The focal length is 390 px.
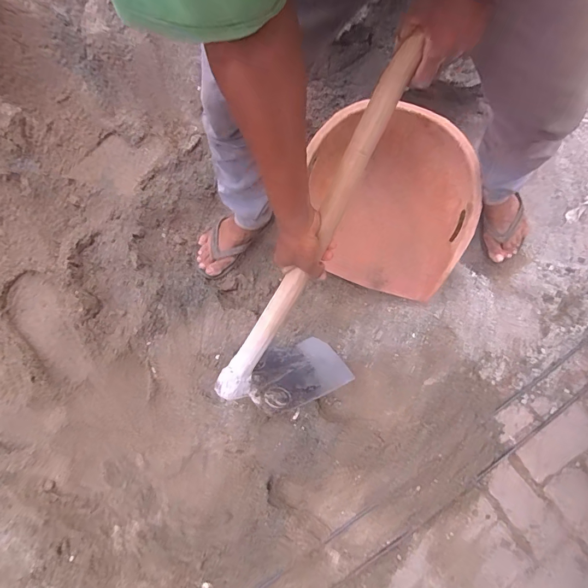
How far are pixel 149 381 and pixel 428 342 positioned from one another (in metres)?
0.641

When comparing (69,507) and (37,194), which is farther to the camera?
(37,194)

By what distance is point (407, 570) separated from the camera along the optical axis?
804 mm

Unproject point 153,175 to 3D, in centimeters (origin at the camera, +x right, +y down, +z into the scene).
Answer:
(-33.7, -28.4, 93.5)

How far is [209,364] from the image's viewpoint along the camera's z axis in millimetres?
864

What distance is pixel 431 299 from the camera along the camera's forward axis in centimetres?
91.7

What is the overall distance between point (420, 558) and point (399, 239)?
2.325ft

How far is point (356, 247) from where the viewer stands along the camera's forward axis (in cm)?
97.4

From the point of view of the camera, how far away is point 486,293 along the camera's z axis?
945mm

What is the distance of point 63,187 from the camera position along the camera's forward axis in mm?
906

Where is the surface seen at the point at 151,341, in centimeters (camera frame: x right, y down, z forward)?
(-31.2, 10.4, 84.9)

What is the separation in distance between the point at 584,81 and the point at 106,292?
2.956ft

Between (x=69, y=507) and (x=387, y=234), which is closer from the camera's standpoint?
(x=69, y=507)

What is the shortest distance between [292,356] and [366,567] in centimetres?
45.7

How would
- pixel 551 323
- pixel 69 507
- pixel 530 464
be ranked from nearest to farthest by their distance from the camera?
pixel 69 507 < pixel 530 464 < pixel 551 323

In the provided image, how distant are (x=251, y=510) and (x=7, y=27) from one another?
3.602 feet

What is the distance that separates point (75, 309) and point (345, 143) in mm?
772

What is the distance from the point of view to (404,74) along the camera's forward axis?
467 millimetres

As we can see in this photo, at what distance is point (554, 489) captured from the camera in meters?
0.846

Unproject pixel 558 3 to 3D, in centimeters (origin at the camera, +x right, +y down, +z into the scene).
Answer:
(28.7, -31.6, 42.2)

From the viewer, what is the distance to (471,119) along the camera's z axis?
0.944 metres

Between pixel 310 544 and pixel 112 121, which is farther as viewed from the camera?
pixel 112 121

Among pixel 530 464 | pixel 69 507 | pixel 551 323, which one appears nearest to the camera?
pixel 69 507
